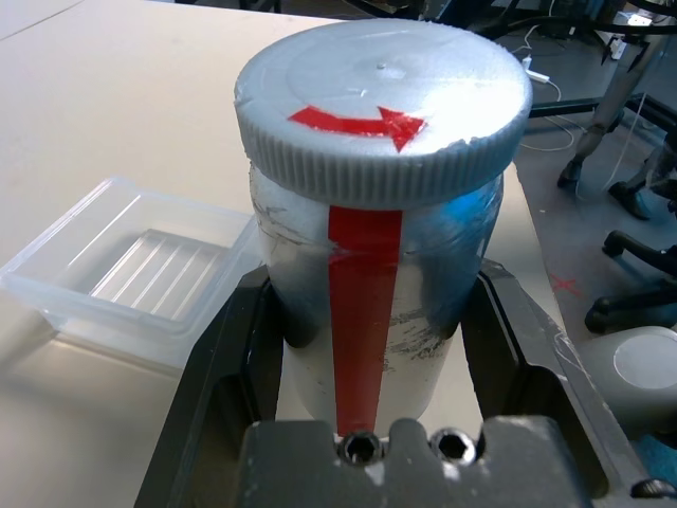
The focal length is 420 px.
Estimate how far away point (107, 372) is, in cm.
20.0
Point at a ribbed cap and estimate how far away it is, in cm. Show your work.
Position in the image: (372, 113)
Edge pixels: (237, 114), (527, 114)
Size in pixels = 527 - 237 = 290 px
True size ≈ 4.8 cm
Distance from the camera = focal length * true size / size in pixels = 420 * 4.8 / 290 = 7.0 cm
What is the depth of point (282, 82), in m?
0.075
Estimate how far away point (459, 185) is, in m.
0.066
